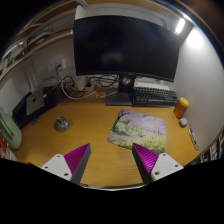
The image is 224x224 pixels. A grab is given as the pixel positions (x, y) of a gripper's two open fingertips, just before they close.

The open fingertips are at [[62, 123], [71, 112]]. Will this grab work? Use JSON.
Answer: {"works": false, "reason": "finger_hits_object"}

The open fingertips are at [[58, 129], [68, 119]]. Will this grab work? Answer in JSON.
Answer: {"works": true}

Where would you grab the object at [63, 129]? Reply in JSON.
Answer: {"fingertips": [[58, 129], [68, 119]]}

